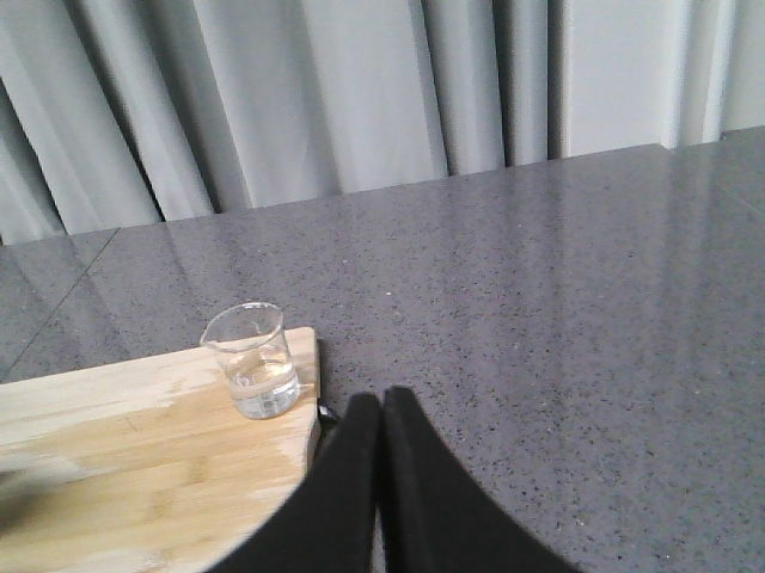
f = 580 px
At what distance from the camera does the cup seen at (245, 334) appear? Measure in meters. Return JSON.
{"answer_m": 0.372}

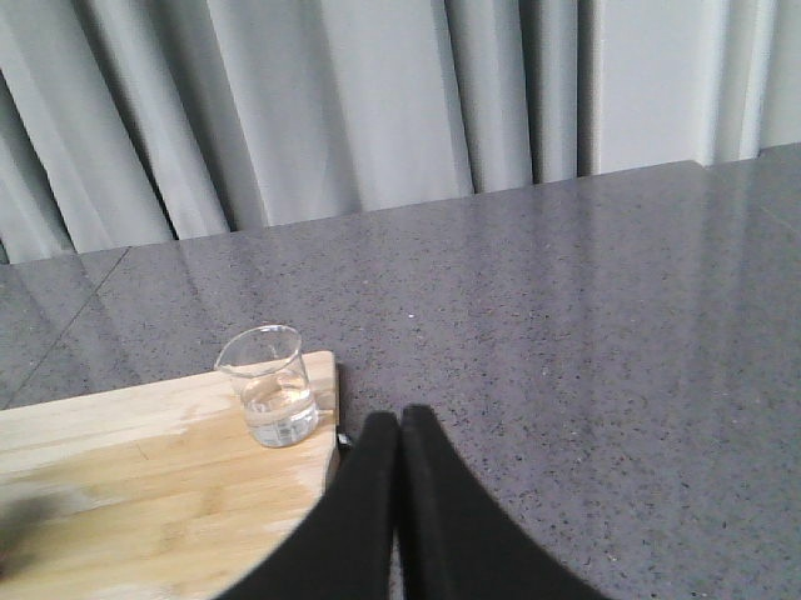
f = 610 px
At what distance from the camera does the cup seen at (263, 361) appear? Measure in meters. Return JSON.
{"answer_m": 0.374}

